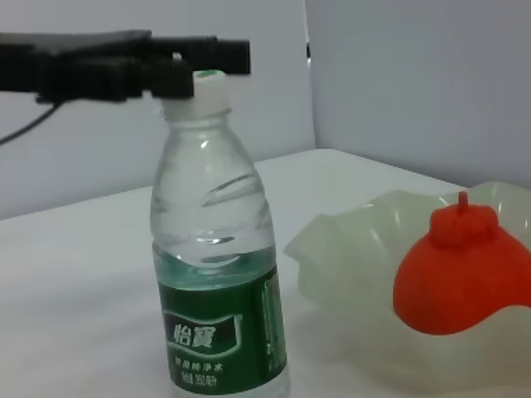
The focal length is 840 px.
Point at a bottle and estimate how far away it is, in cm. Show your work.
Location: (212, 217)
Opposite edges: (154, 263), (275, 251)
Apparent size = √((275 − 154)² + (263 − 251)²) = 122 px
Physical size ≈ 5.8 cm
Depth = focal length × physical size ÷ apparent size = 840 × 5.8 ÷ 122 = 39.9 cm
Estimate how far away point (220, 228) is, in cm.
39.1
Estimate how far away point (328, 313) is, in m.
0.502
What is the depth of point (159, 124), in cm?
91.2
